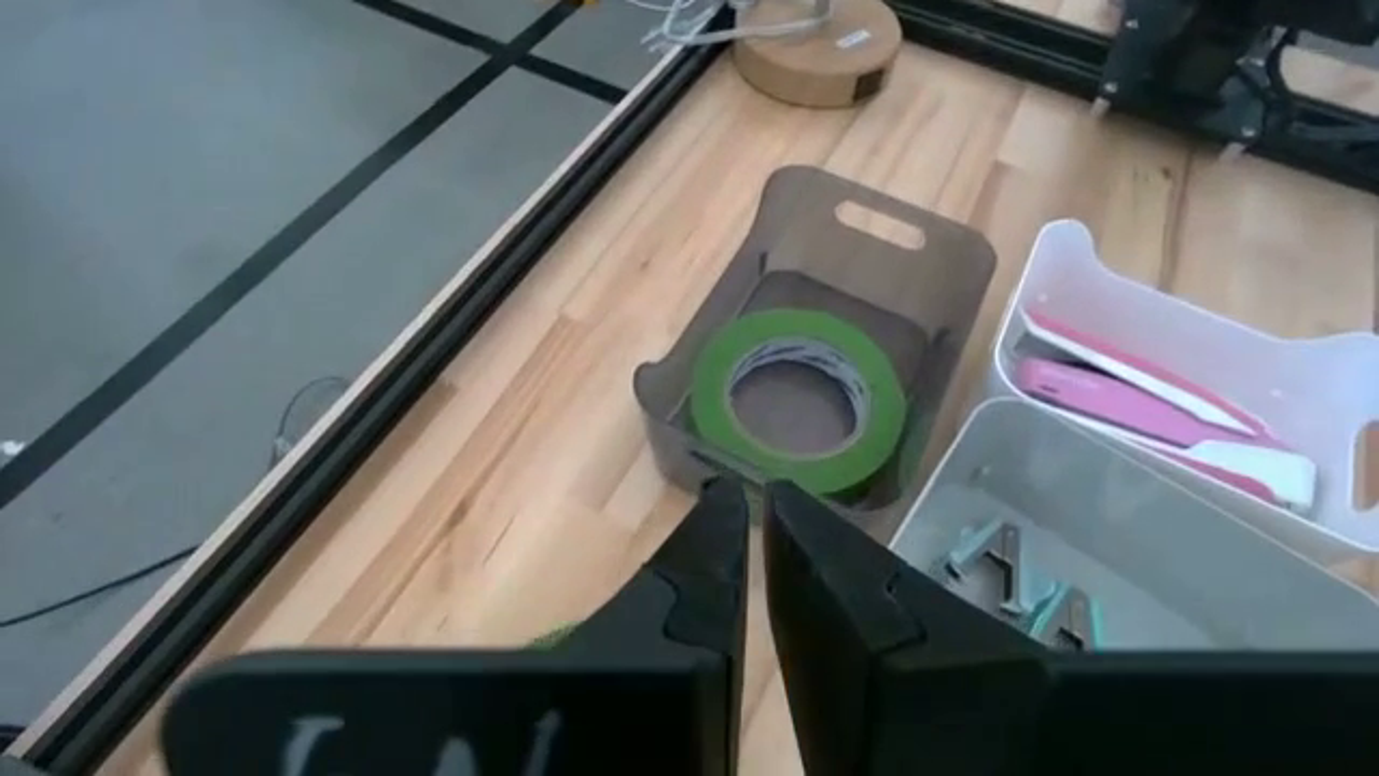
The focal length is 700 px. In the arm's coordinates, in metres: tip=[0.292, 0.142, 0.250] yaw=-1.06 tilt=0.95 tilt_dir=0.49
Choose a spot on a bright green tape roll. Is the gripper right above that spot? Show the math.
Bright green tape roll: pixel (806, 337)
Where the gripper would land: (704, 750)
Offset right in the picture ≈ 0.061 m
Offset up in the picture ≈ 0.217 m
Picture right, in the arm's axes = (cos(yaw), sin(yaw)) = (cos(-1.06), sin(-1.06)) = (0.489, -0.872)
Picture up, in the arm's axes = (-sin(yaw), cos(yaw)) = (0.872, 0.489)
Move = offset right · picture right + offset up · picture up = 0.061 · (0.489, -0.872) + 0.217 · (0.872, 0.489) = (0.219, 0.053) m
Goal = tip + move = (0.292, 0.142) + (0.219, 0.053) = (0.511, 0.195) m
Distance to move = √(0.219² + 0.053²) = 0.225 m
Lined up (within 0.02 m)? 0.225 ≥ 0.02, so no
